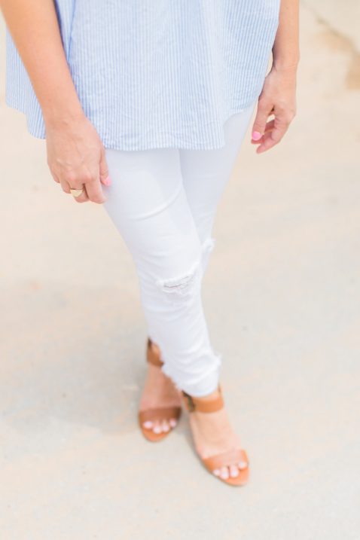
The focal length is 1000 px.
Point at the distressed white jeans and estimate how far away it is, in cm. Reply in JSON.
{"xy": [173, 243], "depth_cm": 181.7}
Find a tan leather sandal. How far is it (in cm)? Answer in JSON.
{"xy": [159, 410], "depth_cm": 228.9}
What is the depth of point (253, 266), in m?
2.718
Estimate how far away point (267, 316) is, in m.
2.562
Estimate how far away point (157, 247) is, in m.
1.809
